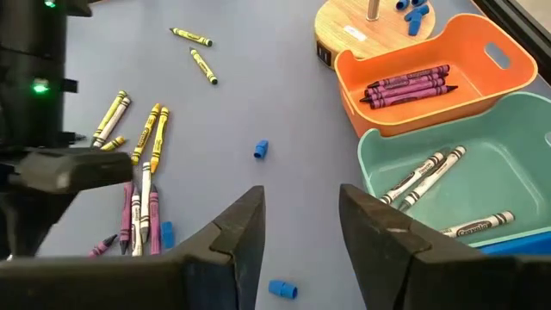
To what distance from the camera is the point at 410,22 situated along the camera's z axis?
31.2 centimetres

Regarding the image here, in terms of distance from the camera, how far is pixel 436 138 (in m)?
0.255

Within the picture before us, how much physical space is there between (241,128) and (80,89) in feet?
0.925

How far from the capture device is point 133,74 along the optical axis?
41.7 cm

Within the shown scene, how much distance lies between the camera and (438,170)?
0.253 metres

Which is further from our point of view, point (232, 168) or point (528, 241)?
point (232, 168)

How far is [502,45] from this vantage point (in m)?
0.257

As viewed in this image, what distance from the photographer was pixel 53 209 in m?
0.212

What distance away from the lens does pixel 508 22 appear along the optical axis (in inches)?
12.72

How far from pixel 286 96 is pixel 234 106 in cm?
6.5

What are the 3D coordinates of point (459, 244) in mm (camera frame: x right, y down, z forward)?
(41, 20, 62)

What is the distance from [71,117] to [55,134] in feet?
0.769

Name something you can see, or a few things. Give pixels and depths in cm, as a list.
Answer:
- orange tray (465, 65): 29.8 cm

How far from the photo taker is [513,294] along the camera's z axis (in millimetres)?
36

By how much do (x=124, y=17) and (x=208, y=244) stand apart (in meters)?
0.580

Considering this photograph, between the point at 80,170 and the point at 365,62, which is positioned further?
the point at 365,62

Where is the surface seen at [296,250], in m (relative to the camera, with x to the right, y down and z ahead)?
(0.020, 0.086, 0.249)

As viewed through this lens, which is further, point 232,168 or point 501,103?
point 232,168
